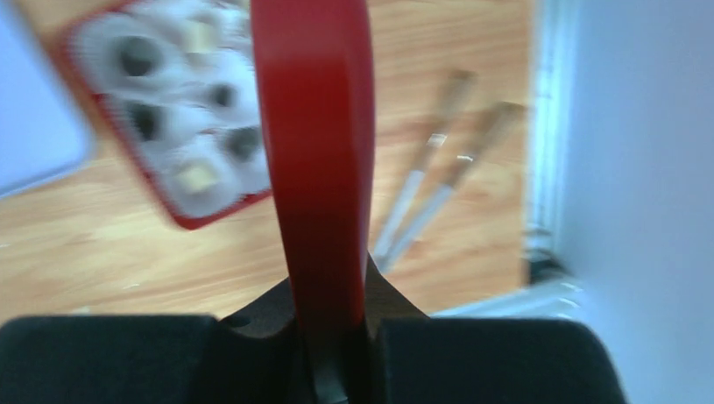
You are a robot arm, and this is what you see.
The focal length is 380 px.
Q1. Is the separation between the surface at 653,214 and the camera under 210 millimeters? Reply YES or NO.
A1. NO

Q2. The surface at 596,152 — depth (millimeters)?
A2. About 442 millimeters from the camera.

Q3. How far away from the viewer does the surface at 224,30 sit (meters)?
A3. 0.32 meters.

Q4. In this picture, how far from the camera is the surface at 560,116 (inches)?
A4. Depth: 19 inches.

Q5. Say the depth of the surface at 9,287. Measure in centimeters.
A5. Maybe 38 centimeters.

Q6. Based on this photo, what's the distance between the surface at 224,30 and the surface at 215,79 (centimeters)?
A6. Around 4 centimeters, point to point.

